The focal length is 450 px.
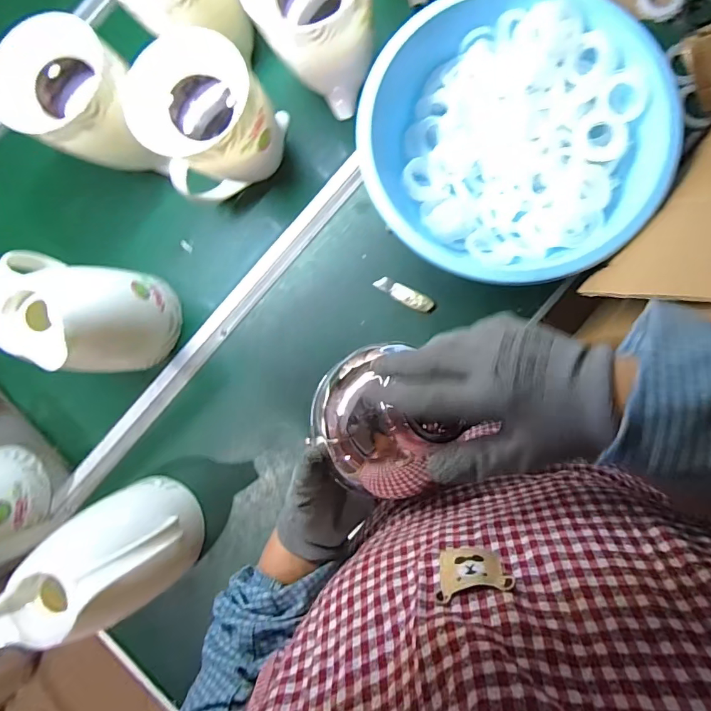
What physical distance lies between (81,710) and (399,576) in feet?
4.693

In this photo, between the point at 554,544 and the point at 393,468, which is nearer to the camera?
the point at 554,544

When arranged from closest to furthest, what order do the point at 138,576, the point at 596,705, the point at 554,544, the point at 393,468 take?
1. the point at 596,705
2. the point at 554,544
3. the point at 393,468
4. the point at 138,576

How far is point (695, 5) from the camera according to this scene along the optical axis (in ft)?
1.792

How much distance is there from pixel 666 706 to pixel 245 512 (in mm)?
605

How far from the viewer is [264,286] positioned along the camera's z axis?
0.700 m

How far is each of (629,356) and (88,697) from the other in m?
1.601

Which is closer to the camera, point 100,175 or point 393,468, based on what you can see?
point 393,468

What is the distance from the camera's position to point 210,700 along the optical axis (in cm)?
40.5

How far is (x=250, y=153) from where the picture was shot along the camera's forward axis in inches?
22.48

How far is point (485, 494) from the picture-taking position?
369 mm

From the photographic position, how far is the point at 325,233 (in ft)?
2.216

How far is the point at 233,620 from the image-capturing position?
417mm

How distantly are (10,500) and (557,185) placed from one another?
85.0 centimetres

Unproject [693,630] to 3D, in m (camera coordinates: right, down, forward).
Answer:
(0.161, 0.128, 0.214)

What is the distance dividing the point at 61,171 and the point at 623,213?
2.760 ft

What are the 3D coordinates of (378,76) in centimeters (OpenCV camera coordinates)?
(2.9, -34.4, 50.5)

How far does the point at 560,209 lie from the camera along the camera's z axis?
20.58 inches

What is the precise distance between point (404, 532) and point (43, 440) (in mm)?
670

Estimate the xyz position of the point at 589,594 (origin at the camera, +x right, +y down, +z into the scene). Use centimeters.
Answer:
(12.7, 12.5, 24.5)

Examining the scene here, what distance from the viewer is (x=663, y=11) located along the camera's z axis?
54.7 cm

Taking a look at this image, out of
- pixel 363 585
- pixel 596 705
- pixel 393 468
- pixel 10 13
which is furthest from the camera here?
pixel 10 13
